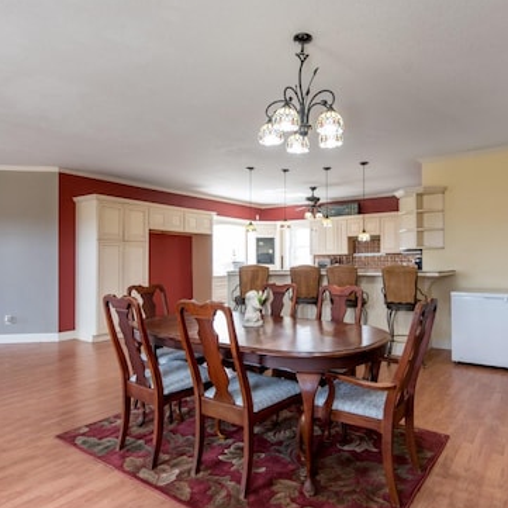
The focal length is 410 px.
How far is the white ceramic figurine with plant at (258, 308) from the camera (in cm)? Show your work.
Edge pixels: (256, 290), (256, 326)
Physical size ≈ 24.3 cm
Size in pixels = 326 − 290 = 36 px
Depth = focal length × physical size / size in pixels = 410 × 24.3 / 36 = 276.8 cm
